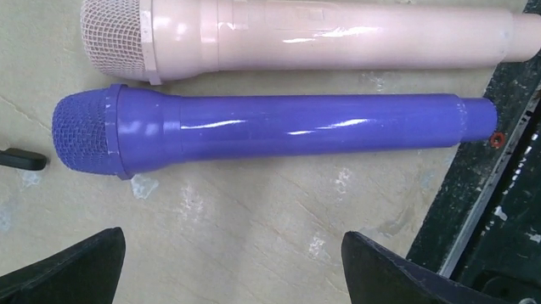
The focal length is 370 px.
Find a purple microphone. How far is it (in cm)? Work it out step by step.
Pixel: (277, 130)
Opposite edges: (53, 130), (465, 142)
Apparent size = √((465 − 53)² + (142 − 130)²) = 412 px
True size ≈ 21.9 cm
Distance = focal length × true size ÷ apparent size = 370 × 21.9 ÷ 412 = 19.7 cm
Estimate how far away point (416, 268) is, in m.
0.10
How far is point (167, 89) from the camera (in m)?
0.21
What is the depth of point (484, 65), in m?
0.20
